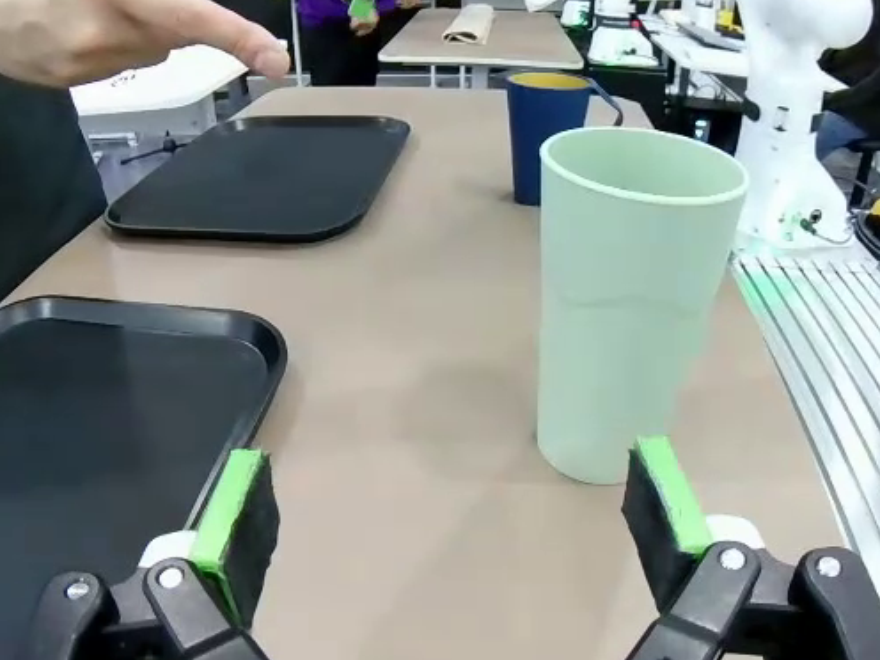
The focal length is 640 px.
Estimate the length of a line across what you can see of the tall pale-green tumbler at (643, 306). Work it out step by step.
Real size ≈ 7.2 cm
Edge pixels: (541, 305), (710, 307)
Apparent size = √((710 - 541)² + (307 - 305)²) = 169 px
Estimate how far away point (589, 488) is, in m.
0.302
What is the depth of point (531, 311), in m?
0.441
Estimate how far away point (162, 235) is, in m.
0.534
